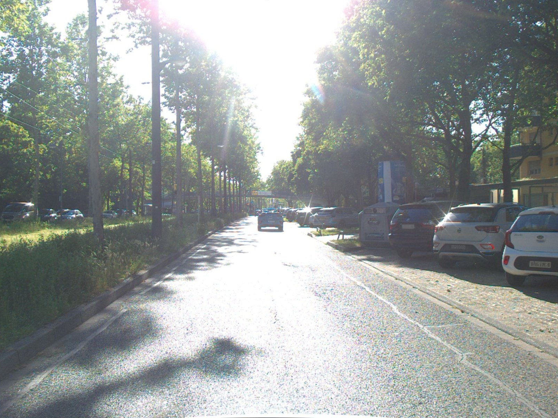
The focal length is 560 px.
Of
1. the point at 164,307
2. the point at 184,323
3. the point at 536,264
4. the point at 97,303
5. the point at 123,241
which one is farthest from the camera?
the point at 123,241

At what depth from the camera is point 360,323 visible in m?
7.74

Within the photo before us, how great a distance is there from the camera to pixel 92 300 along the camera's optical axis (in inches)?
322

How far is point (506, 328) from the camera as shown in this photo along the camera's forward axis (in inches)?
296

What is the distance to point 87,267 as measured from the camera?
964 cm

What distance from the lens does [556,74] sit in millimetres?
30272

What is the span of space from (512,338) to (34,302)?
5.95 m

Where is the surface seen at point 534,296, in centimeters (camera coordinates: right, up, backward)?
(444, -144, -991)

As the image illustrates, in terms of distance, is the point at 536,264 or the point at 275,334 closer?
the point at 275,334

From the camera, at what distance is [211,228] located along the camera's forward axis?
112ft

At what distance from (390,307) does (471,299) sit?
1.74 metres

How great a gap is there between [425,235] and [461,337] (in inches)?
368

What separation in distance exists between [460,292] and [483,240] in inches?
117

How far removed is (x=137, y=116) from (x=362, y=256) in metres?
48.5

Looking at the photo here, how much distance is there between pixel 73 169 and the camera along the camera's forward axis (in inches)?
2890

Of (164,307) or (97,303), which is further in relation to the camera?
(164,307)

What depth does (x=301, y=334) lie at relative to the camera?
6985mm

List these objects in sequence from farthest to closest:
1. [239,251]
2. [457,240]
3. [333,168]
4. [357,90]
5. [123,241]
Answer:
[333,168] → [357,90] → [239,251] → [123,241] → [457,240]

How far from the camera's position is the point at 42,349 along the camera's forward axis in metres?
5.82

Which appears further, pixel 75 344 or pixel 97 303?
pixel 97 303

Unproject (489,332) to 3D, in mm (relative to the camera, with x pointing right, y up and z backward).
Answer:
(2725, -1523, -7371)

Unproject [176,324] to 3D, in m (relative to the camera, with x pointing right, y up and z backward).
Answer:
(-1.38, -1.47, -7.51)

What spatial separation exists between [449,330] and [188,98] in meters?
35.5
